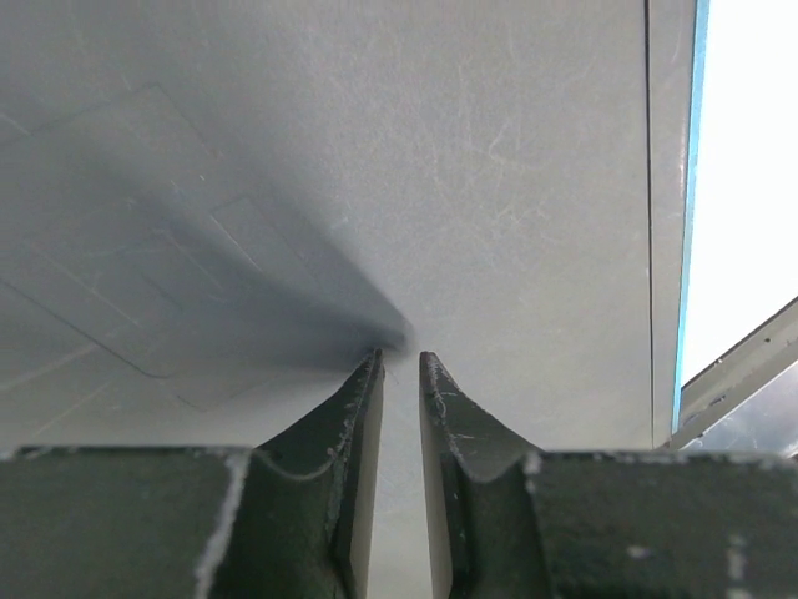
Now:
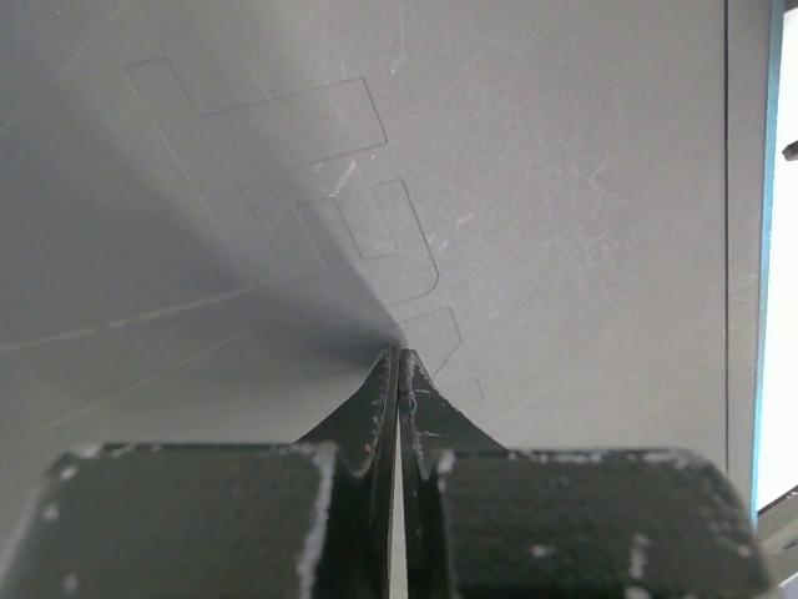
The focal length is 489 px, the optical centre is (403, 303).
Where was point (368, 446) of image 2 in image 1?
on the gripper
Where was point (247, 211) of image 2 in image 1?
[53, 270]
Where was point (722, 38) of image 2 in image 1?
out of view
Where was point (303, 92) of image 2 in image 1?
[76, 117]
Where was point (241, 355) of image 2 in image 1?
[107, 409]
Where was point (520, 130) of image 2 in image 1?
[391, 110]
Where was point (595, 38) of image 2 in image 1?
out of view
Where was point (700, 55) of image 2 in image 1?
out of view
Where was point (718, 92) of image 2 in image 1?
[638, 23]
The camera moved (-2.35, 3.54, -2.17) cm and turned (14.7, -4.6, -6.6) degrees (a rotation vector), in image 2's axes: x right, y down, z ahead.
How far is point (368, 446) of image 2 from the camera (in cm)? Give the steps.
Match in image 1: it moves with the camera, so can't triangulate
Depth ≈ 7.8 cm
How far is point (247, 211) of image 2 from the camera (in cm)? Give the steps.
Match in image 1: (53, 270)
Lens distortion: small
With the camera's turn undone = (53, 270) rotated by (-14.7, 4.6, 6.6) degrees = (106, 358)
Shift in y = 358 − 211 = 147 px
Pixels from centre = 358 − 303 = 55 px
Depth = (focal length × move down − pixels from centre × move ahead) / shift = (489 × 3.54 − 55 × (-2.17)) / 147 = (1731.06 − (-119.35)) / 147 = 1850.41 / 147 = 12.6 cm
